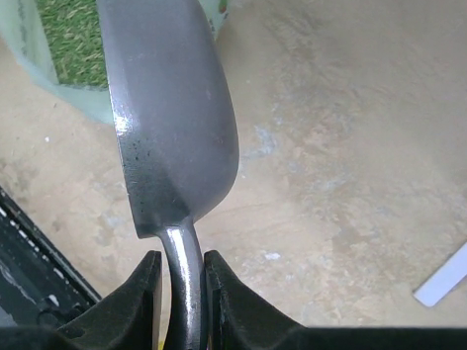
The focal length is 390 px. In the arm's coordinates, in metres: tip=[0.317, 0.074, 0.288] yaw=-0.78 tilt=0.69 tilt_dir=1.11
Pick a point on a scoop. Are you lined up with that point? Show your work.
Scoop: at (172, 107)
Spot straight below the gripper: (254, 168)
Offset right in the image ~ 0.003 m
Offset up in the image ~ 0.055 m
Image right, in the arm's axes = (cos(yaw), sin(yaw)) = (cos(-0.78), sin(-0.78)) = (0.711, -0.703)
Image up, in the arm's axes = (-sin(yaw), cos(yaw)) = (0.703, 0.711)
Move = offset right * image right + offset up * image up = 0.003 * (0.711, -0.703) + 0.055 * (0.703, 0.711) = (0.041, 0.037) m
Target = tip + move = (0.317, 0.074) + (0.041, 0.037) = (0.358, 0.111) m
Distance to move = sqrt(0.041**2 + 0.037**2) = 0.055 m
Lined up (within 0.02 m)? 0.055 >= 0.02, so no
